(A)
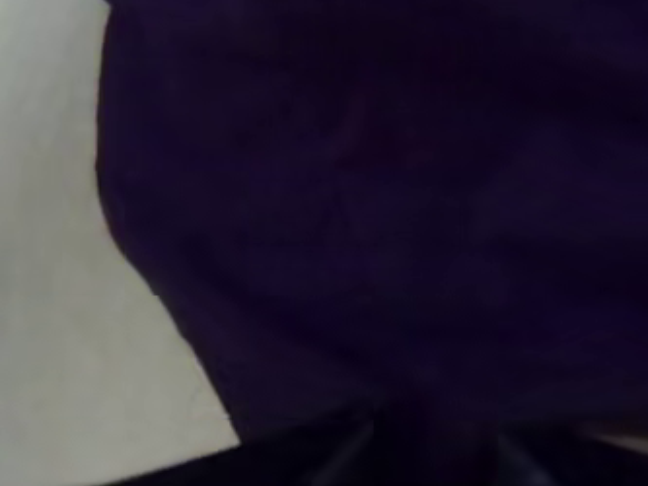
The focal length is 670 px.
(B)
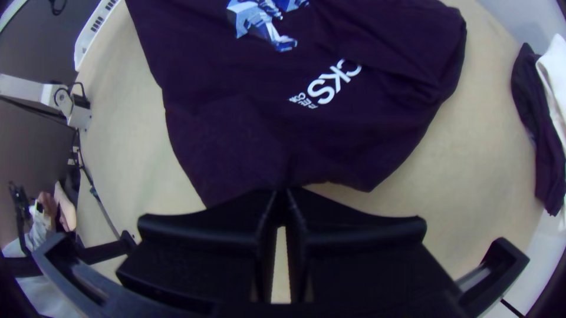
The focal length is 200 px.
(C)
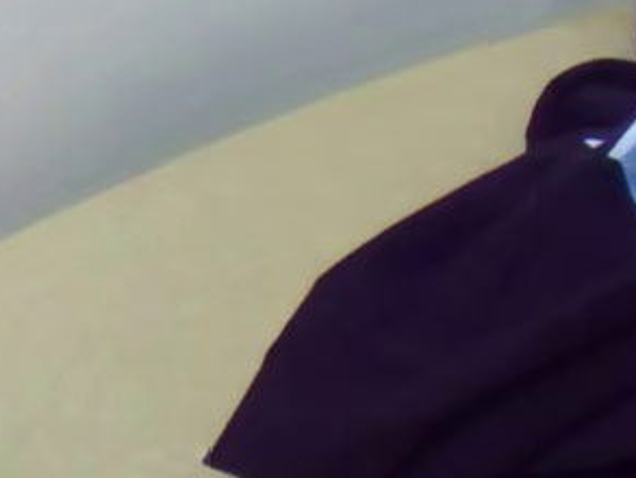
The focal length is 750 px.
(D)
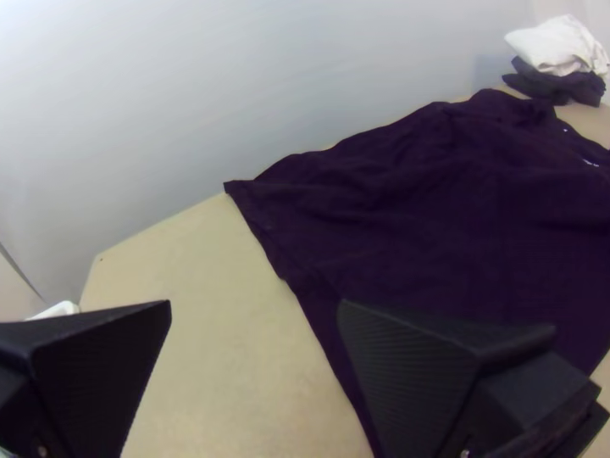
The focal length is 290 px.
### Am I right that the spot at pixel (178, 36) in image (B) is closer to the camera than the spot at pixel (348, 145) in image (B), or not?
No.

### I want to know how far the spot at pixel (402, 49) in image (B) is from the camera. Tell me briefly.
Depth: 16.5 centimeters.

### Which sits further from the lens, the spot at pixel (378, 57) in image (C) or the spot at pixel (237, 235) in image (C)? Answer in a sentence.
I think the spot at pixel (378, 57) in image (C).

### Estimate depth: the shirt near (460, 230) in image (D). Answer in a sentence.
It's roughly 25.3 centimeters from the lens.

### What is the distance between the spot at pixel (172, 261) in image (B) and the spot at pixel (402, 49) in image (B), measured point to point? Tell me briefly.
Straight line: 22.6 centimeters.

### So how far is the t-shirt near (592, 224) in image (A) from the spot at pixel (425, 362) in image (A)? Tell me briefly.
Looks like 3.8 centimeters.

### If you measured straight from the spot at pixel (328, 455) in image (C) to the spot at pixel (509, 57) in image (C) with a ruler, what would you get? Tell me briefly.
Looks like 31.2 centimeters.

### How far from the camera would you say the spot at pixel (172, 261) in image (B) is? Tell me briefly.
Estimated at 3.1 centimeters.

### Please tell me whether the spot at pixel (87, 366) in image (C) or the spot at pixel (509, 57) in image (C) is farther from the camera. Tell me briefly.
The spot at pixel (509, 57) in image (C).

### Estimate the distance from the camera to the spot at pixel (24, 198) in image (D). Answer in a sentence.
That's 43.4 centimeters.

